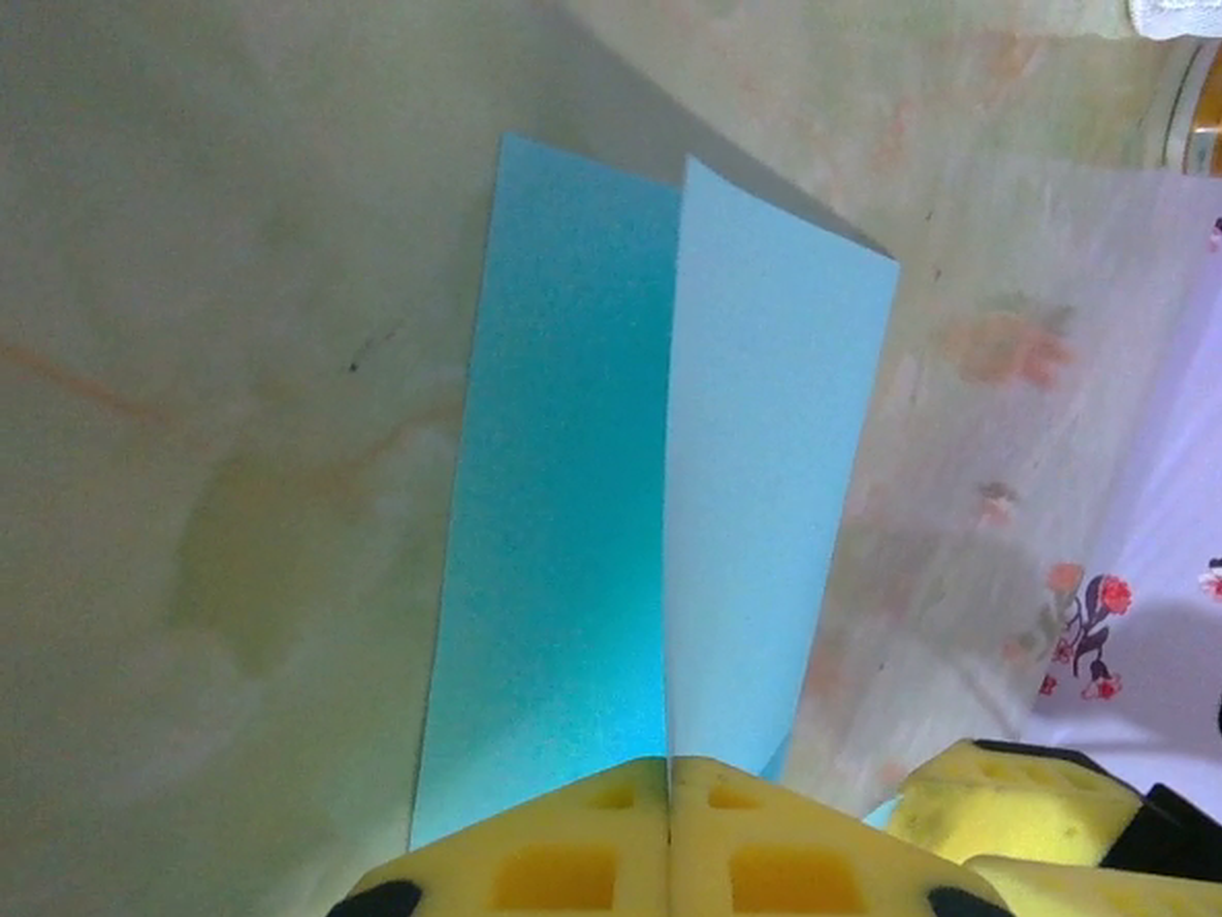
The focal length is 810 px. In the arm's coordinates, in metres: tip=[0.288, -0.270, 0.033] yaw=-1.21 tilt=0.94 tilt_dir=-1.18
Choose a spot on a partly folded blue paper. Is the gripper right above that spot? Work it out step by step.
Partly folded blue paper: at (560, 478)
Going straight down, the gripper lands at: (542, 678)
Error right in the picture ≈ 0.005 m
Error up in the picture ≈ 0.028 m
Picture right, in the arm's axes = (cos(yaw), sin(yaw)) = (cos(-1.21), sin(-1.21)) = (0.353, -0.936)
Picture up, in the arm's axes = (-sin(yaw), cos(yaw)) = (0.936, 0.353)
Move = error right × picture right + error up × picture up = 0.005 × (0.353, -0.936) + 0.028 × (0.936, 0.353) = (0.028, 0.005) m
Target = tip + move = (0.288, -0.270) + (0.028, 0.005) = (0.316, -0.265) m
Length of the move = √(0.028² + 0.005²) = 0.028 m
Lined up (within 0.02 m)? 0.028 ≥ 0.02, so no
